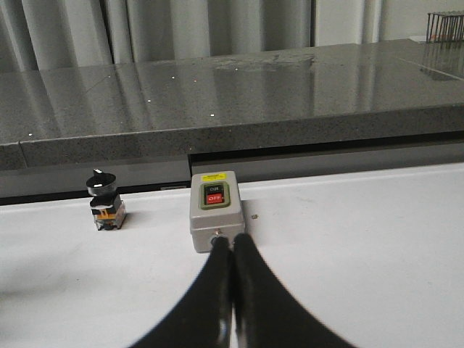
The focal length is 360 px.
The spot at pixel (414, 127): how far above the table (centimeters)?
6.8 centimeters
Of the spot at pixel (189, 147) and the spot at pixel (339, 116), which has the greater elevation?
The spot at pixel (339, 116)
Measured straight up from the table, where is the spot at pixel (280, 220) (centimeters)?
0.0 centimeters
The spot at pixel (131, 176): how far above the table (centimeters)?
2.5 centimeters
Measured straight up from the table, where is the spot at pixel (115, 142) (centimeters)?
8.5 centimeters
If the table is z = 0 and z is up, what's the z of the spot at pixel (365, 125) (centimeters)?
7.7 centimeters
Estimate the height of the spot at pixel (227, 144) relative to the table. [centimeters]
6.7 centimeters
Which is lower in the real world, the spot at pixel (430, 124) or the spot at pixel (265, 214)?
The spot at pixel (265, 214)
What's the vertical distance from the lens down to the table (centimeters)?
26.3 centimeters
